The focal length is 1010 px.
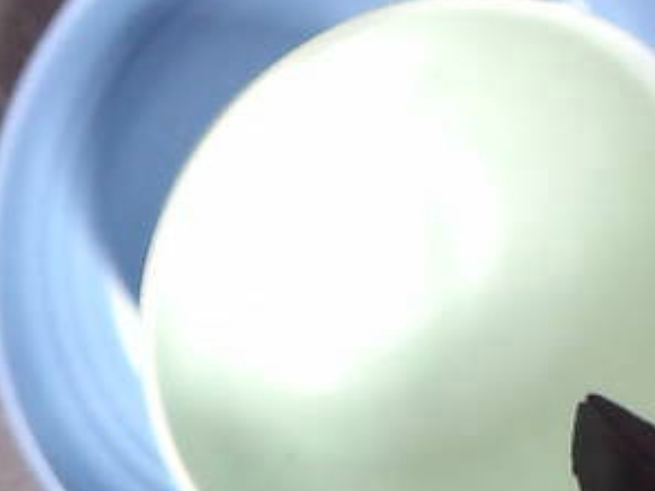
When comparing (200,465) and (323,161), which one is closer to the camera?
(200,465)

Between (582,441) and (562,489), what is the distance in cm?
13.6

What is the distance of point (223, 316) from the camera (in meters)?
0.253

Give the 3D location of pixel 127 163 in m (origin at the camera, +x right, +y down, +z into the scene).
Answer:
(-0.048, -0.020, 0.241)

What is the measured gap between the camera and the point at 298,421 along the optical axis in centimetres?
26.2

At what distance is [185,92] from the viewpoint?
0.798 feet

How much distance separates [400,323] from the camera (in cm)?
27.7

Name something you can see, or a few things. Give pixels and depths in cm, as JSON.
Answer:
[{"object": "bowl", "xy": [438, 298], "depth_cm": 27.8}]

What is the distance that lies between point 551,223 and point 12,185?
0.137 m

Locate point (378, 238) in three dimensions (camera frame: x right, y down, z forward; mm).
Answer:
(13, -2, 269)

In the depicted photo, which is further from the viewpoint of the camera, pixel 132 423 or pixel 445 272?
pixel 445 272

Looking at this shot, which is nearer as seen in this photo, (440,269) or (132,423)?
(132,423)

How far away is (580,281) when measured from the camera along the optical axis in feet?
0.889

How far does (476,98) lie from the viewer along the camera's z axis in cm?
25.4

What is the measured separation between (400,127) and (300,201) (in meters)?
0.031

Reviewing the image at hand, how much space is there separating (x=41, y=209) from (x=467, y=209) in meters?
0.112

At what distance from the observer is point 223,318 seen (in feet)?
0.833

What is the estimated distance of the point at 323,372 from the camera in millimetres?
269
